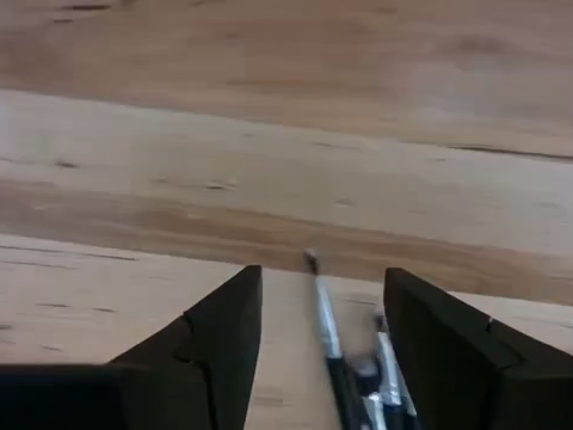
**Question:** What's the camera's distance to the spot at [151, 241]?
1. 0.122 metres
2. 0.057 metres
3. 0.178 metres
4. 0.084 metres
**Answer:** 1

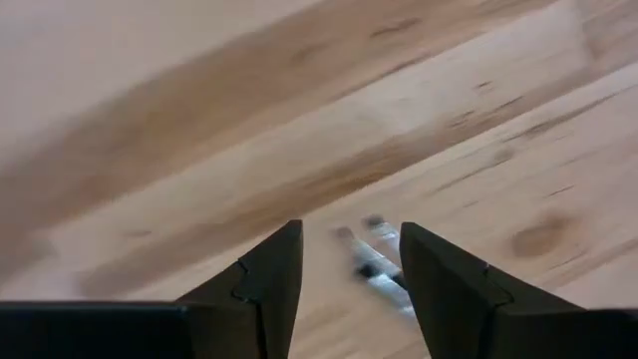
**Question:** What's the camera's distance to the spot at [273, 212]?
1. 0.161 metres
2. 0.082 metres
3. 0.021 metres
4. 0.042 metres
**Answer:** 1

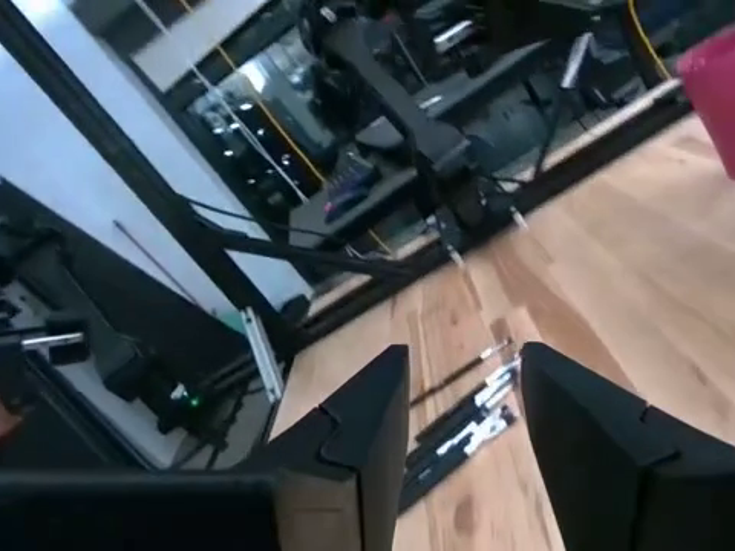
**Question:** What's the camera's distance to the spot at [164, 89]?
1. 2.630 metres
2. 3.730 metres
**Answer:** 2

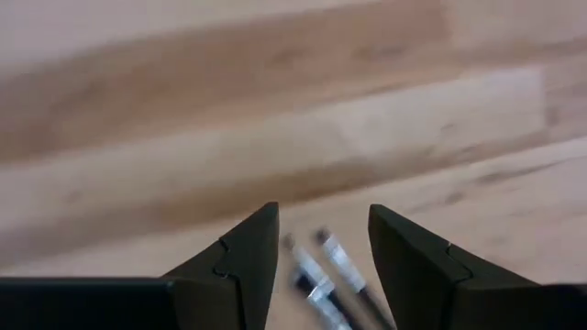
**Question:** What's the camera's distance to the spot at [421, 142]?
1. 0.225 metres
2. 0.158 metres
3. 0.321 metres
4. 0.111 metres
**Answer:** 2

